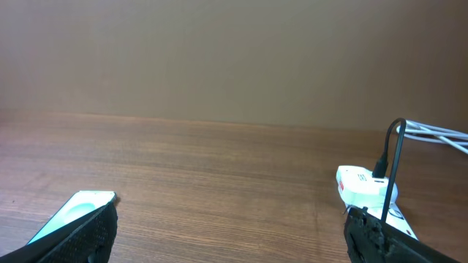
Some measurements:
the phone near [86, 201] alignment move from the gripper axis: 0.222 m to the left, 0.175 m down
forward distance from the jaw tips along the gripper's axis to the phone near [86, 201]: 0.207 m
